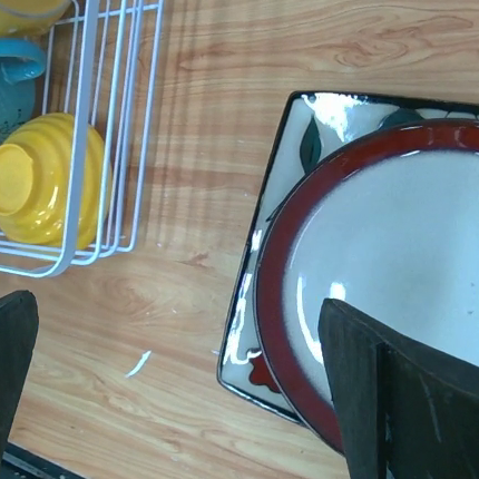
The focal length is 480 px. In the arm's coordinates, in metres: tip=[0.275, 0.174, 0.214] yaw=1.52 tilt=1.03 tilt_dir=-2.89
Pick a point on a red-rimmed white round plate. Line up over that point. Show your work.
Red-rimmed white round plate: pixel (453, 226)
Where the gripper would land: (319, 294)
Error right in the picture ≈ 0.083 m
Error up in the picture ≈ 0.039 m
Picture right, in the arm's axes = (cos(yaw), sin(yaw)) = (cos(1.52), sin(1.52)) = (0.051, 0.999)
Picture up, in the arm's axes = (-sin(yaw), cos(yaw)) = (-0.999, 0.051)
Move = error right × picture right + error up × picture up = 0.083 × (0.051, 0.999) + 0.039 × (-0.999, 0.051) = (-0.035, 0.085) m
New position = tip + move = (0.275, 0.174) + (-0.035, 0.085) = (0.240, 0.259) m
Distance to move = √((-0.035)² + 0.085²) = 0.092 m
Lined up already (within 0.02 m)? 0.092 ≥ 0.02, so no
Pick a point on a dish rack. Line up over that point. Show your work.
Dish rack: pixel (86, 88)
Where the gripper would land: (319, 294)
Error right in the picture ≈ -0.112 m
Error up in the picture ≈ 0.125 m
Picture right, in the arm's axes = (cos(yaw), sin(yaw)) = (cos(1.52), sin(1.52)) = (0.051, 0.999)
Picture up, in the arm's axes = (-sin(yaw), cos(yaw)) = (-0.999, 0.051)
Move = error right × picture right + error up × picture up = -0.112 × (0.051, 0.999) + 0.125 × (-0.999, 0.051) = (-0.131, -0.106) m
New position = tip + move = (0.275, 0.174) + (-0.131, -0.106) = (0.144, 0.068) m
Distance to move = √((-0.131)² + (-0.106)²) = 0.169 m
Lined up already (within 0.02 m)? 0.169 ≥ 0.02, so no
